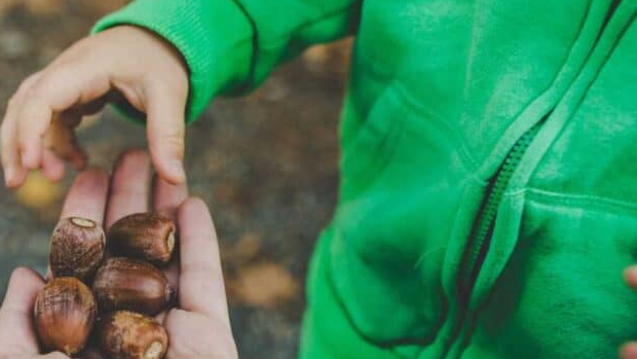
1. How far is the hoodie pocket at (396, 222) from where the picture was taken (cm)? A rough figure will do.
63 cm
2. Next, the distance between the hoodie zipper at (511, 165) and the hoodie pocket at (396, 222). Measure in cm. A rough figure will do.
8 cm
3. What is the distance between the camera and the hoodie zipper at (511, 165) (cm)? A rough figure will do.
57 cm
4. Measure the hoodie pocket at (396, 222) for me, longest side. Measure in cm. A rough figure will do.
14 cm
